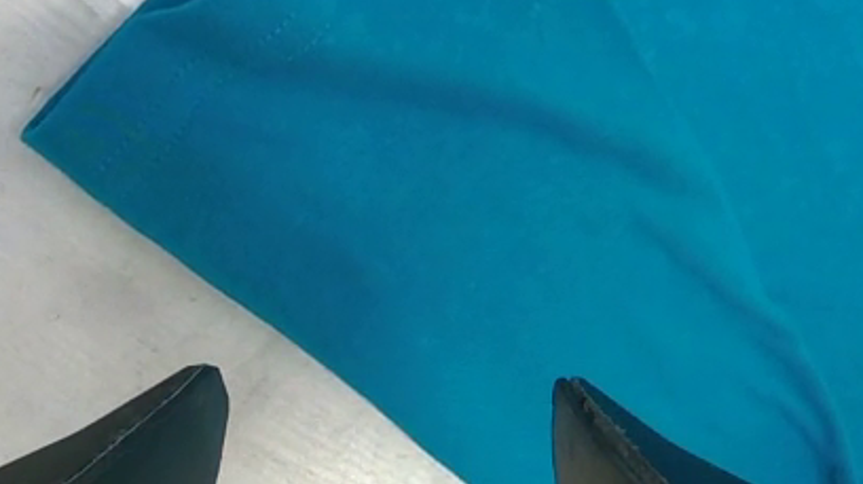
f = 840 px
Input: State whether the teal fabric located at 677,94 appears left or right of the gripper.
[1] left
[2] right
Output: 2
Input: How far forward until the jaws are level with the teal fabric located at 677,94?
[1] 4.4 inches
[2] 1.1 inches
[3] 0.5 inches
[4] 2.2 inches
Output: 1
